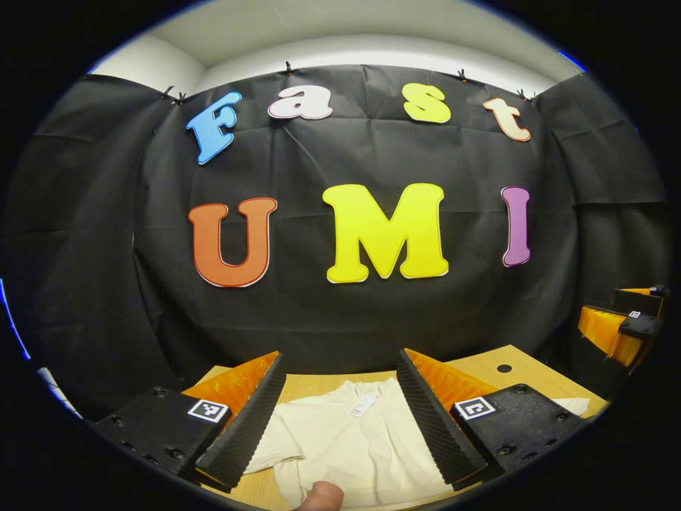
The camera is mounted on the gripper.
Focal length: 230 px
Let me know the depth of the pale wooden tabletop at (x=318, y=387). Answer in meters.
0.556 meters.
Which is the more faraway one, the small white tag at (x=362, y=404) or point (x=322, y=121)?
Point (x=322, y=121).
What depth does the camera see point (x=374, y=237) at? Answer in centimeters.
59.4 centimeters.
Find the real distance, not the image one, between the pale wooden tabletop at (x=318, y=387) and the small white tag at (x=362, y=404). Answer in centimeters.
15.7 centimeters.
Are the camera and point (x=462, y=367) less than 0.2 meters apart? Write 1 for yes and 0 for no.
0
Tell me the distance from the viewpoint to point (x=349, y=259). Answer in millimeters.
599 millimeters.
